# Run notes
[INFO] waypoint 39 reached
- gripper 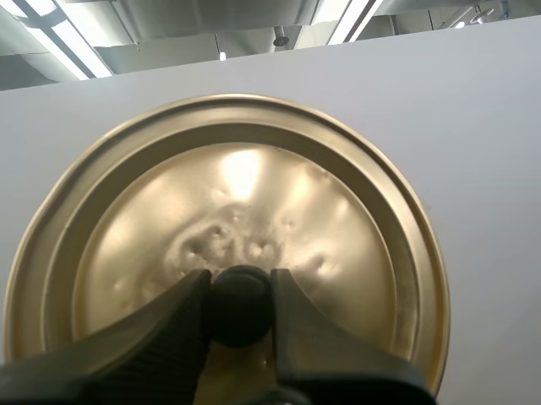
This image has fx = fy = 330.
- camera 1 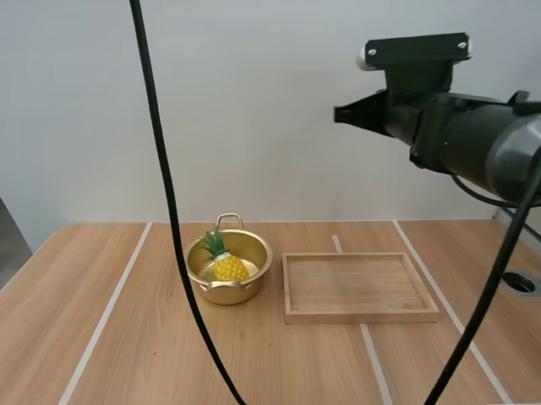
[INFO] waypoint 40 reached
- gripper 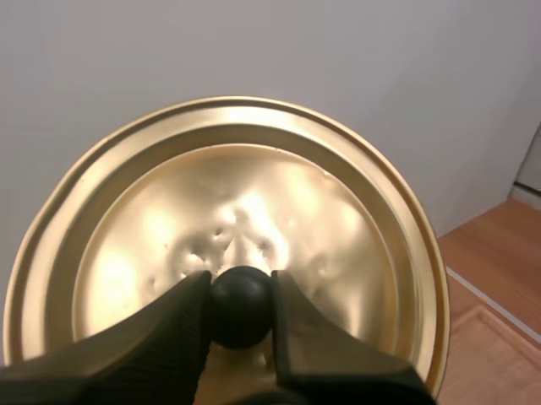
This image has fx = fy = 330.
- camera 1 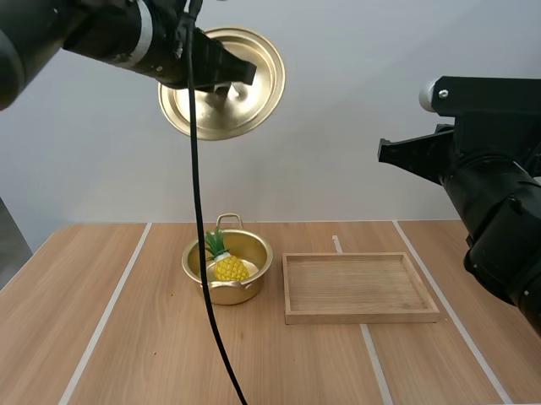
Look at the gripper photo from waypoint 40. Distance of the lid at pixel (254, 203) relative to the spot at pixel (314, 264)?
My estimate is 4.1 cm.
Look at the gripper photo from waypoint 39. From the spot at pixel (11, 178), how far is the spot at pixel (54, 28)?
About 107.7 cm apart.
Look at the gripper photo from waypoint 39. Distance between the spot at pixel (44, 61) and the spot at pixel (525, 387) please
It's about 179.0 cm.
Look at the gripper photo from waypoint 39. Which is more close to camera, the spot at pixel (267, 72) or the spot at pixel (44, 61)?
Looks like the spot at pixel (267, 72).
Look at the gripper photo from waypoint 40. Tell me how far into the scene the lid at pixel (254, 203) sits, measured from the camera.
16.0 cm.
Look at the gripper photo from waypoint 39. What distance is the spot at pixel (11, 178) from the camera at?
38.2 cm or so.
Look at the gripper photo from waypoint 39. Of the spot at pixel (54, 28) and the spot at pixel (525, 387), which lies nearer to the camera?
Pretty sure it's the spot at pixel (525, 387).
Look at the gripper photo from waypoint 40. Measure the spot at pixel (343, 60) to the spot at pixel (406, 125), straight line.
Estimated: 15.0 cm.
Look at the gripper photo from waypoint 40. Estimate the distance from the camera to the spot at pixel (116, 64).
Roughly 24.2 cm.
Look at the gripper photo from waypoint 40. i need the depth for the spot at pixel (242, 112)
16.2 cm.
